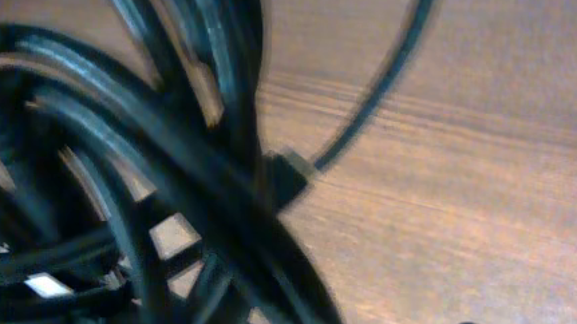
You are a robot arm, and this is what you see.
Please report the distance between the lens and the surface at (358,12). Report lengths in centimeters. 48.1 cm
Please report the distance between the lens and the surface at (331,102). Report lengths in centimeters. 45.8 cm
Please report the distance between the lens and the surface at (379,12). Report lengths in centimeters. 47.4 cm
